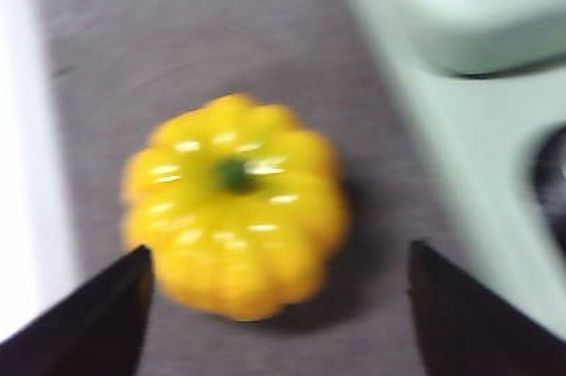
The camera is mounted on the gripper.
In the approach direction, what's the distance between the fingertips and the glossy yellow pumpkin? 8.7 cm
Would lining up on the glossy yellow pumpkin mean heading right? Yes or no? no
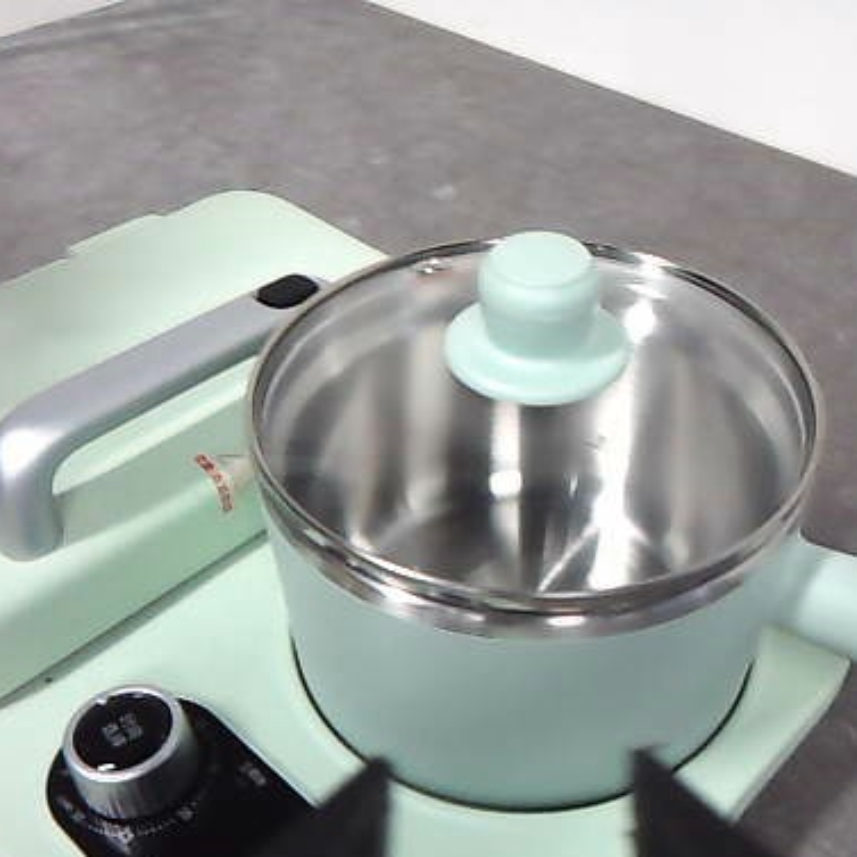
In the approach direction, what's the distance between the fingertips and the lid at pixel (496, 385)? 15.5 cm
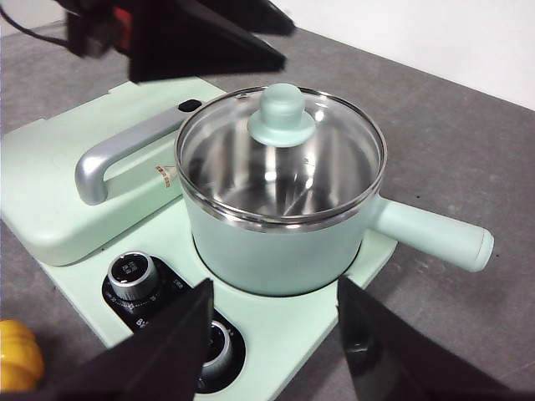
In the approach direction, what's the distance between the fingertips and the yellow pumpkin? 10.7 cm
